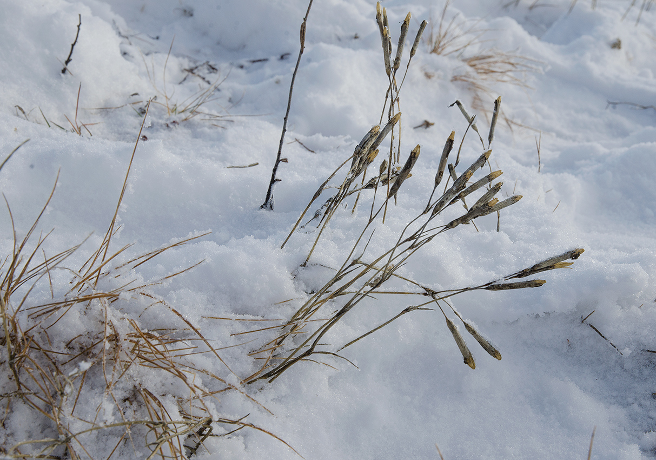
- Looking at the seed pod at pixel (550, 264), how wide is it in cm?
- 0.5 centimetres
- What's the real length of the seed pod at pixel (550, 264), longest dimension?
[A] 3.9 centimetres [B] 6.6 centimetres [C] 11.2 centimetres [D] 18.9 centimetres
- [A] 3.9 centimetres
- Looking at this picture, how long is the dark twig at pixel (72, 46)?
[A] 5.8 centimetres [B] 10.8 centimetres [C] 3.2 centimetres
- [A] 5.8 centimetres
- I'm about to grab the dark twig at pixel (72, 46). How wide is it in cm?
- 0.4 centimetres
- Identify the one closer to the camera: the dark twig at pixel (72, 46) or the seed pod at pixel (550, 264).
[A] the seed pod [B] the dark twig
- [A] the seed pod
